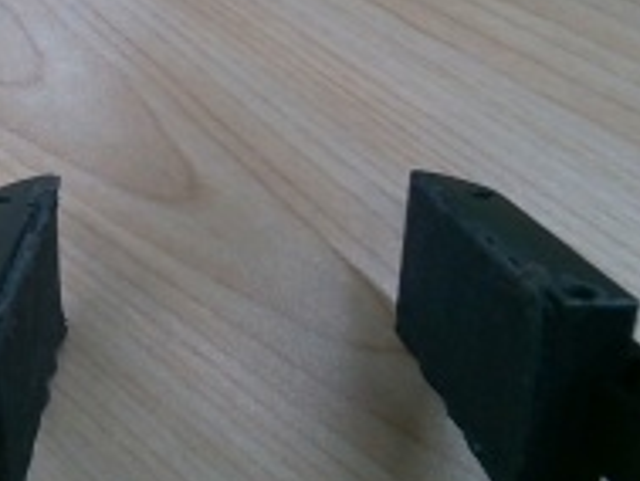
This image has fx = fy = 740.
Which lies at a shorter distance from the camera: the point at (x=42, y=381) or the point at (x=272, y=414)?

the point at (x=42, y=381)

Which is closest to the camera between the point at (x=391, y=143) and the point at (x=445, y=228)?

the point at (x=445, y=228)

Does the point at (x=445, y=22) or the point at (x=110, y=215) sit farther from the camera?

the point at (x=445, y=22)

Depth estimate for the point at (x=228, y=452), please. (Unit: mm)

102 millimetres

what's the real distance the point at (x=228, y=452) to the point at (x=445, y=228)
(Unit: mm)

42 millimetres

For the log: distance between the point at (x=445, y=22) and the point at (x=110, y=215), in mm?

74 millimetres

